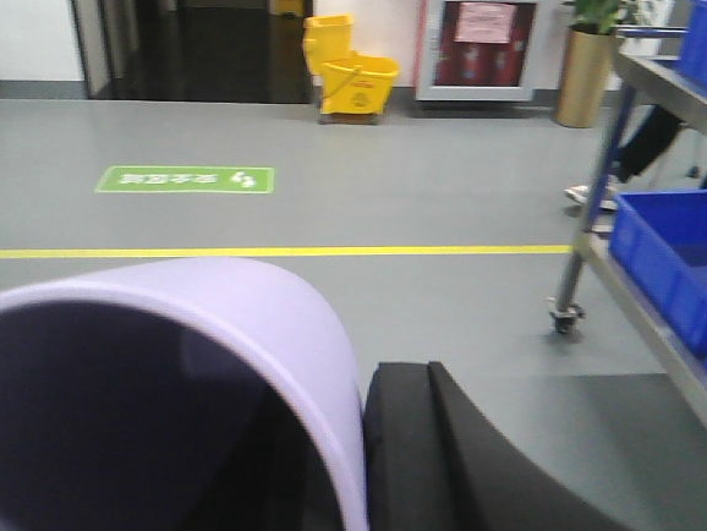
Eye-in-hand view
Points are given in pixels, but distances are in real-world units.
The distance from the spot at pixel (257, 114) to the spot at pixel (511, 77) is 1.51 m.
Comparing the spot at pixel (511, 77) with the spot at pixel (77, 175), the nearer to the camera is the spot at pixel (77, 175).
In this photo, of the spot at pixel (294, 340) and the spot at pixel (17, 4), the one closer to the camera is the spot at pixel (294, 340).
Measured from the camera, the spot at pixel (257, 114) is 3.53 m away.
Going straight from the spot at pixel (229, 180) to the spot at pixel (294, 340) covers 2.79 m.
